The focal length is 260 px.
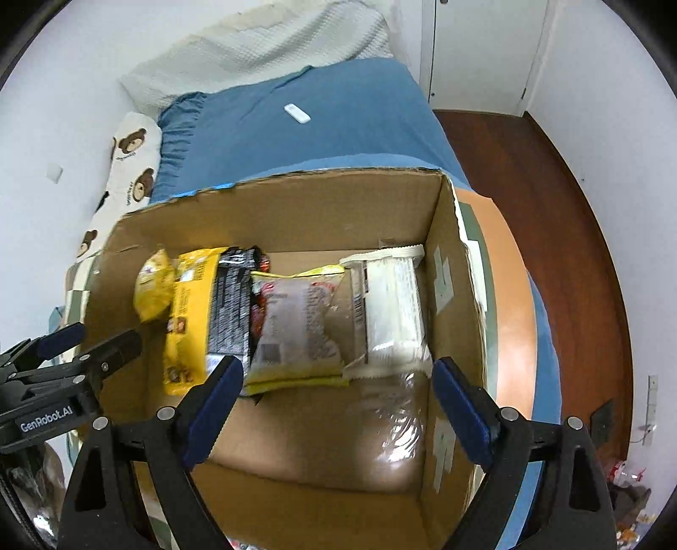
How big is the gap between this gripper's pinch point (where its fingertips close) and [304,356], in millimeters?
76

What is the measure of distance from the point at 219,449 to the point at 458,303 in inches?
10.08

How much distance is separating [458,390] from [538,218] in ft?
4.820

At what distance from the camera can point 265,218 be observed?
0.217m

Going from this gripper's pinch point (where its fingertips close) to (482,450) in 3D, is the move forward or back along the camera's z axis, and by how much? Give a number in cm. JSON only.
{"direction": "back", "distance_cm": 7.2}

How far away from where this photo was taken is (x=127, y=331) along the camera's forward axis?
12.3 centimetres

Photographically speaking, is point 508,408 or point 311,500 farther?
point 311,500

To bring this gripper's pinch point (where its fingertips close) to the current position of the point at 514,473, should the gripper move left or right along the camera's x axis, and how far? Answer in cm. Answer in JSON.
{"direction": "right", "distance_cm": 4.3}

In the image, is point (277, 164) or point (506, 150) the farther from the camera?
point (506, 150)

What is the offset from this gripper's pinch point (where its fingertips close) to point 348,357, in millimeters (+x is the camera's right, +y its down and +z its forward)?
(10, 22, 77)

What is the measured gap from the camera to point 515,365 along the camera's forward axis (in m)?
0.180

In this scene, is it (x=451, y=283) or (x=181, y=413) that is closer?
(x=181, y=413)

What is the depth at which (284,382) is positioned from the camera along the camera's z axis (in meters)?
0.210

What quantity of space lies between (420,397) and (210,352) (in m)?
0.194

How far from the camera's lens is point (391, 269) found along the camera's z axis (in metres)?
0.219

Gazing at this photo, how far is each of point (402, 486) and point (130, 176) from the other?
1293 mm

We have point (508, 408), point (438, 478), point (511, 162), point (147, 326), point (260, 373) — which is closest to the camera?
point (508, 408)

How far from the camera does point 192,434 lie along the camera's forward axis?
0.060 m

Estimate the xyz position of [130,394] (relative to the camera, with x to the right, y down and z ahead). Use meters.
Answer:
(-0.241, 0.129, 0.217)

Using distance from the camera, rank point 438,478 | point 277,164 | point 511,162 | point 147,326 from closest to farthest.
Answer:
point 438,478 → point 147,326 → point 277,164 → point 511,162

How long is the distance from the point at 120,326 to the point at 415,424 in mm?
323

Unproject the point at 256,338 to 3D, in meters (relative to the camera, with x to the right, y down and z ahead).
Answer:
(-0.073, 0.049, 0.233)

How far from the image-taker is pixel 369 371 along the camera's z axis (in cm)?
20.7

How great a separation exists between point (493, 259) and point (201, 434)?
26.7cm

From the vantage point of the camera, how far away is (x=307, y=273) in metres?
0.244

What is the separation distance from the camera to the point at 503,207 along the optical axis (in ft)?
3.549

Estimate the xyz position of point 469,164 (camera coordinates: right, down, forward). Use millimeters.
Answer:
(744, -669, 1185)
